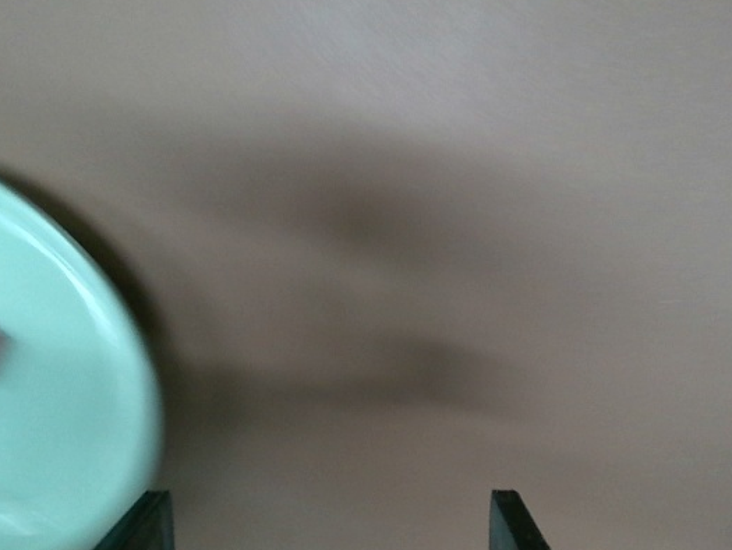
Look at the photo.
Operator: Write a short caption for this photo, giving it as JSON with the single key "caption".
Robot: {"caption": "A pale mint-green plate at the left edge of a plain surface"}
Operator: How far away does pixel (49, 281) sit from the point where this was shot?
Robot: ~22.3 cm.
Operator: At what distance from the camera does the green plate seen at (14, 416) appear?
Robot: ~24.2 cm.
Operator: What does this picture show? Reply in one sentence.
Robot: A wrist-camera view shows part of a round, pale mint-green plate on a plain greyish-brown surface with soft shadows, with two dark gripper tips at the bottom edge.
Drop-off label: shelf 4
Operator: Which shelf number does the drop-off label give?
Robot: Shelf 4
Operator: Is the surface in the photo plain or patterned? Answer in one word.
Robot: Plain
